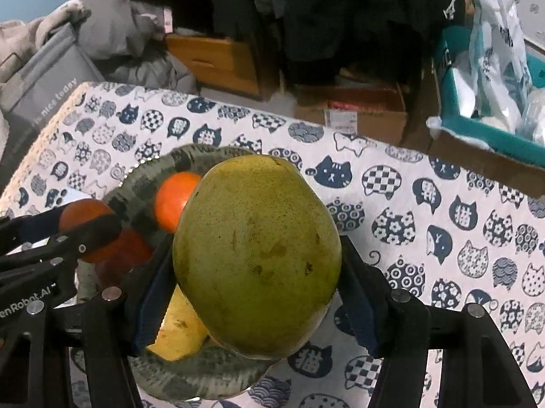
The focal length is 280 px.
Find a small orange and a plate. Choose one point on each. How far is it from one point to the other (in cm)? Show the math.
Small orange: pixel (171, 198), depth ≈ 25.1 cm
Plate: pixel (214, 373), depth ≈ 20.2 cm
Offset across the image ≈ 16.4 cm
Depth offset = 25.1 - 20.2 = 4.9 cm
Straight-line distance = √(offset across the image² + depth offset²) = √(16.4² + 4.9²) = 17.1 cm
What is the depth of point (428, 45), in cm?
40.7
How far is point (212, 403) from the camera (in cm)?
18.2
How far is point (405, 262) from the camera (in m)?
0.203
